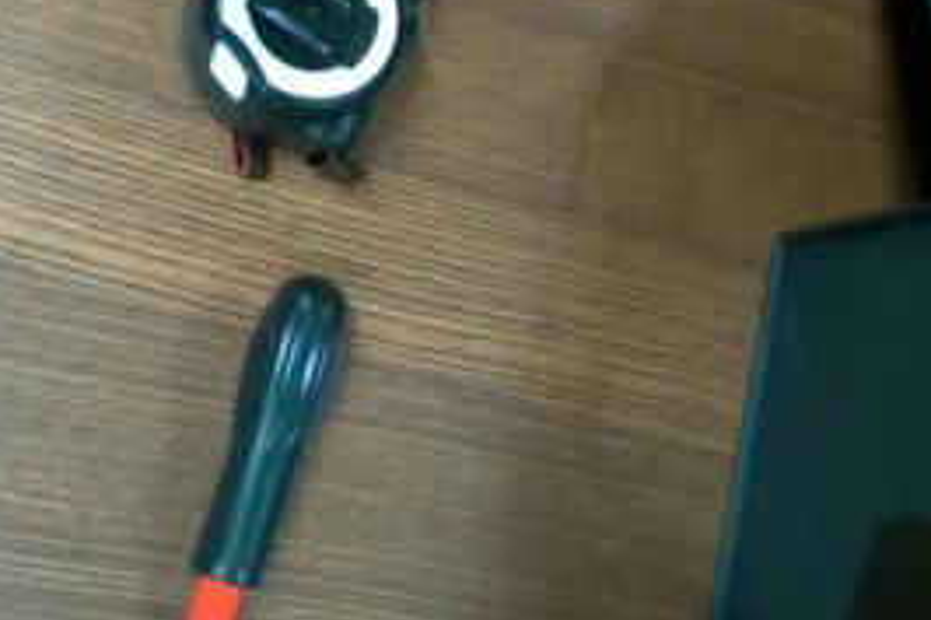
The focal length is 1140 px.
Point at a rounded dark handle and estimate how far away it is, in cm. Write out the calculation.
Pixel: (295, 355)
Opposite edges: (212, 577), (323, 281)
Apparent size = sqrt((323 - 212)^2 + (577 - 281)^2) = 316 px
True size: about 7.5 cm
Depth = focal length * true size / apparent size = 1140 * 7.5 / 316 = 27.1 cm
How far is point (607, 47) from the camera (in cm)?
33.5
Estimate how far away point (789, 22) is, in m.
0.351
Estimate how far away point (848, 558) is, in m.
0.275
